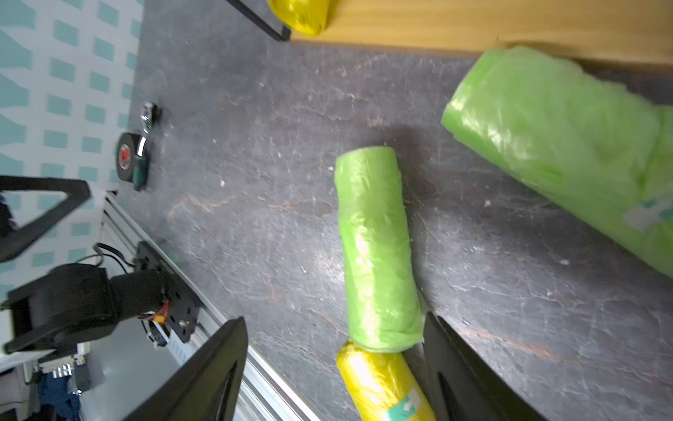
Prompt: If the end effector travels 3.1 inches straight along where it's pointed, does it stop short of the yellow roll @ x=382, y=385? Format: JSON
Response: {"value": false}

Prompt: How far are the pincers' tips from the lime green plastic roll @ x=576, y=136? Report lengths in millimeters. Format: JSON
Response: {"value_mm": 144}

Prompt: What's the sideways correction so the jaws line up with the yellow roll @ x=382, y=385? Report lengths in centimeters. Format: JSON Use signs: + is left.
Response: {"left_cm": -3.5}

